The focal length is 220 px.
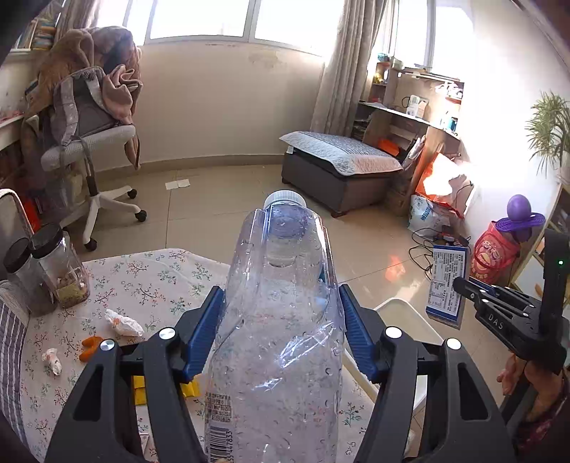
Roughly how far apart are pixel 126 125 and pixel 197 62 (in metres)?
0.881

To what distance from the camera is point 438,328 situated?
66.8cm

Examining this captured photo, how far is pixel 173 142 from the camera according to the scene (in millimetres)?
1443

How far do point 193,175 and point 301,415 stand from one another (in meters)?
1.635

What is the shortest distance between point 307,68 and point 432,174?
128.0 cm

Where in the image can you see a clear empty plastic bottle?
(281, 303)

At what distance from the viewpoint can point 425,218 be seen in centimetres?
115.8

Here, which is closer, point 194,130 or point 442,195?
point 442,195

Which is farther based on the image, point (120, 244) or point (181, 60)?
point (181, 60)

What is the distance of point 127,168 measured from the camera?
1359 millimetres

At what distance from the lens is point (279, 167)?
5.933ft

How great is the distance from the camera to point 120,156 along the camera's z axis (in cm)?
130.3

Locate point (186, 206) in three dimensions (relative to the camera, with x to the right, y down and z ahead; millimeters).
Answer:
(-524, -163, 1142)

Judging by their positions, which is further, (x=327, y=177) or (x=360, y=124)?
(x=360, y=124)

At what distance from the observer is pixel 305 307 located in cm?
10.2

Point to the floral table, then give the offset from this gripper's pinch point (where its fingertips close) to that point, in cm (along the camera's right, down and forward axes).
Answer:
[143, 278], offset (-29.7, 5.7, 27.1)

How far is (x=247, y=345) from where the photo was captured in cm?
8.6

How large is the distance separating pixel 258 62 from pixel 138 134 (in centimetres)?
106.5

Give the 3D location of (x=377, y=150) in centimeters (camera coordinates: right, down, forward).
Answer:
(64.6, -56.7, 128.6)
